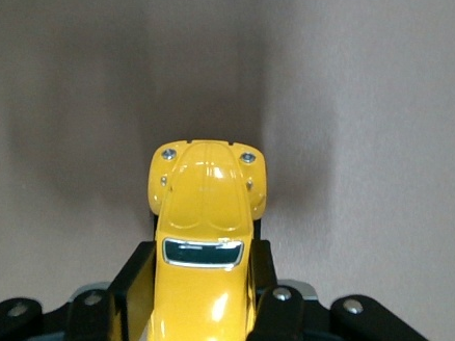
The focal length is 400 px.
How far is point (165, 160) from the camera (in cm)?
15.2
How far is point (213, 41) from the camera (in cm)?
16.5
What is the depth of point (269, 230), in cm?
17.3
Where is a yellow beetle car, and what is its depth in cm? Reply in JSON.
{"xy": [208, 184], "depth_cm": 14.4}
